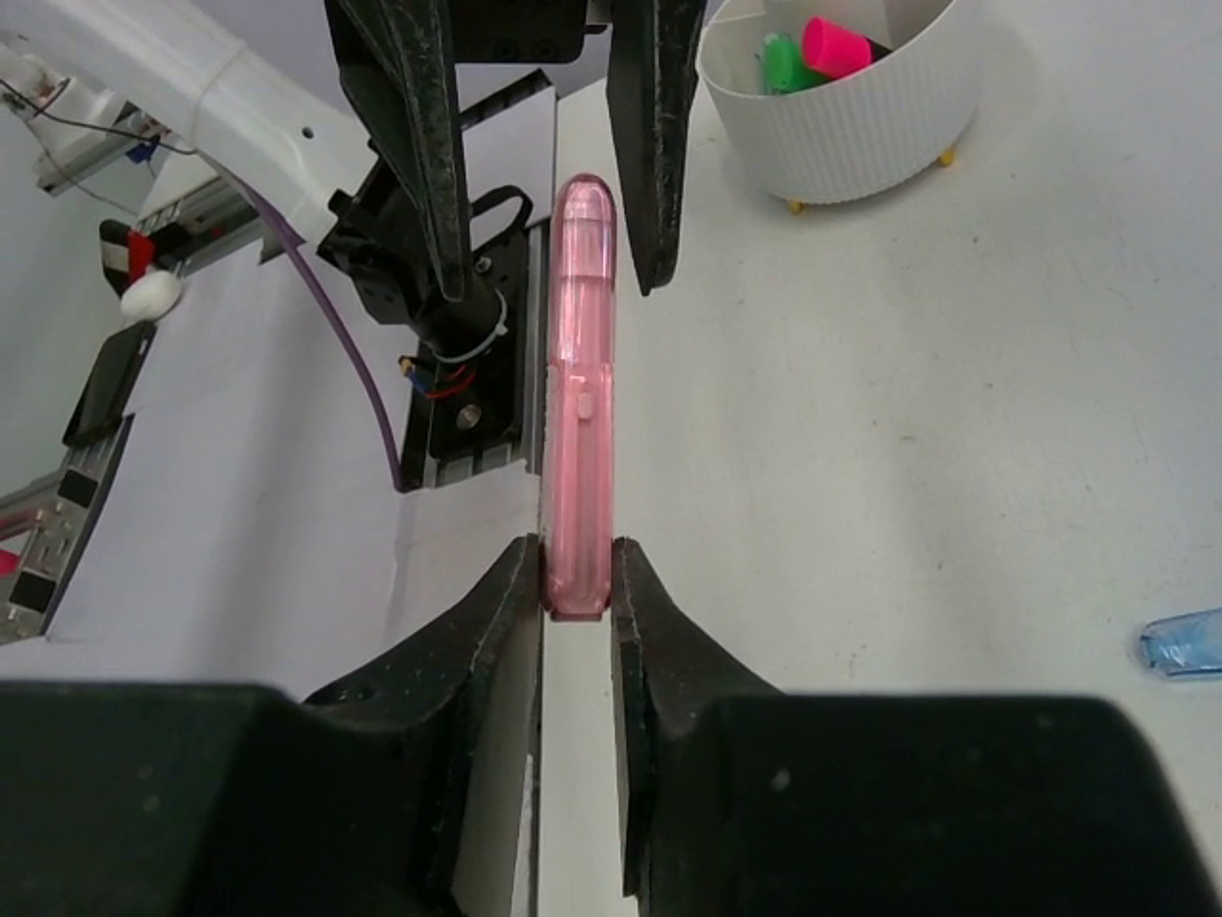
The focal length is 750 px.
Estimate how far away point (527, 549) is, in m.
0.133
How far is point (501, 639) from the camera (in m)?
0.091
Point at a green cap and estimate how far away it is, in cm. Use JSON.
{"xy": [779, 62], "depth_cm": 37.2}
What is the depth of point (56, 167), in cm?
118.4
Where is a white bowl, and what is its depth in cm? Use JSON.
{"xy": [860, 144], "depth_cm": 39.4}
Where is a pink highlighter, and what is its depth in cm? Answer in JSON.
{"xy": [579, 383], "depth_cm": 14.4}
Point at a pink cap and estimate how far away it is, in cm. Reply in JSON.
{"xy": [835, 42], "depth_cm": 35.5}
